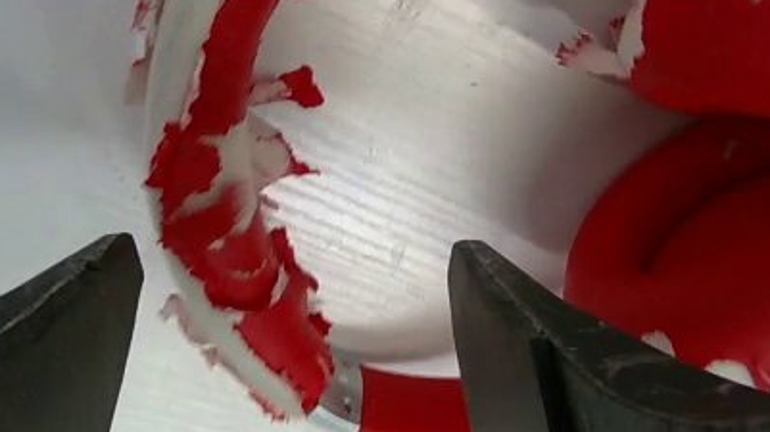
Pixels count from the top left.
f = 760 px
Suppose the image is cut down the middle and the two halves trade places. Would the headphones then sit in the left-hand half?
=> yes
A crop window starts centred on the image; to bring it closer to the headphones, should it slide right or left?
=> right
